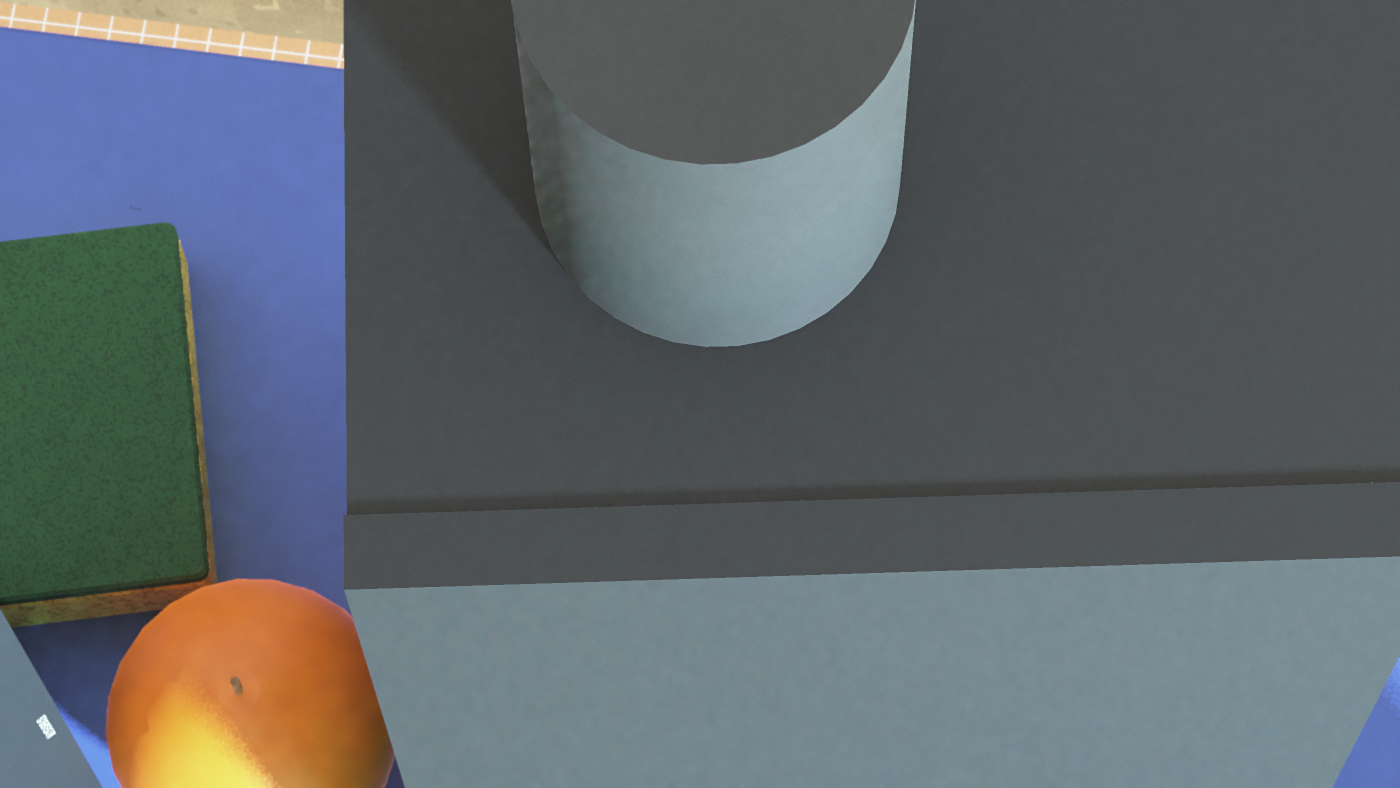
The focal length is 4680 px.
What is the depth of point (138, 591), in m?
1.28
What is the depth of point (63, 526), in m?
1.28
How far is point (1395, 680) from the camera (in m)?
1.30
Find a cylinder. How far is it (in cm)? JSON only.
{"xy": [716, 154], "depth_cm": 70.5}
